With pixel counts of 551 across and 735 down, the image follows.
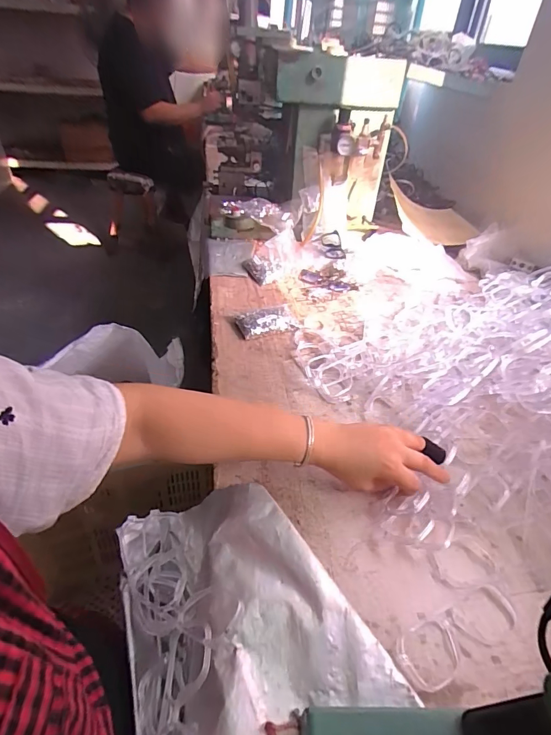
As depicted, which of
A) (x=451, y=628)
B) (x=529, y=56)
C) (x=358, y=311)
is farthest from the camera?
(x=529, y=56)

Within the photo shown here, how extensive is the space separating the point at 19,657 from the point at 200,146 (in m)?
2.279

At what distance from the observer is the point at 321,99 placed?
893 millimetres

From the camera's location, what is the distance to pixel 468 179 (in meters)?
1.367

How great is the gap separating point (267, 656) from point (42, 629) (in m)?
0.206

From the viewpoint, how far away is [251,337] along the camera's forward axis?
31.25 inches

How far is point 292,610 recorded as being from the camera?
1.337 feet

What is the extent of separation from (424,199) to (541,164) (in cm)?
36.8

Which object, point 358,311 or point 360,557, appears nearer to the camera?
point 360,557

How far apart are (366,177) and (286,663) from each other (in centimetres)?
101.5

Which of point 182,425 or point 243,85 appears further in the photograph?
point 243,85

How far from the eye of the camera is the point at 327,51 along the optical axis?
87.0cm

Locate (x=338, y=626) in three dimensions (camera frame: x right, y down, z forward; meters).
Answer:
(0.061, 0.249, 0.399)

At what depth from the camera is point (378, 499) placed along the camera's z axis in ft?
1.758

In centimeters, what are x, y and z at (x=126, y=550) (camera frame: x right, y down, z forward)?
(-17.8, 21.8, 49.6)

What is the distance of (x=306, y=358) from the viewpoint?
30.37 inches

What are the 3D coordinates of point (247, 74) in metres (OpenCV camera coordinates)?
(-0.062, -0.656, 0.929)

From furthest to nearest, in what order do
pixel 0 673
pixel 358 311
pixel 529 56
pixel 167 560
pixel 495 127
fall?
1. pixel 495 127
2. pixel 529 56
3. pixel 358 311
4. pixel 167 560
5. pixel 0 673

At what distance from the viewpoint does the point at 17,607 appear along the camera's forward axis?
0.827 feet

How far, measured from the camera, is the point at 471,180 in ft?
4.442

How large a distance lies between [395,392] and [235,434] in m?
0.341

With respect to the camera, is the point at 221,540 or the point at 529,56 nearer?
the point at 221,540

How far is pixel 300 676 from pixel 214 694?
0.251 feet
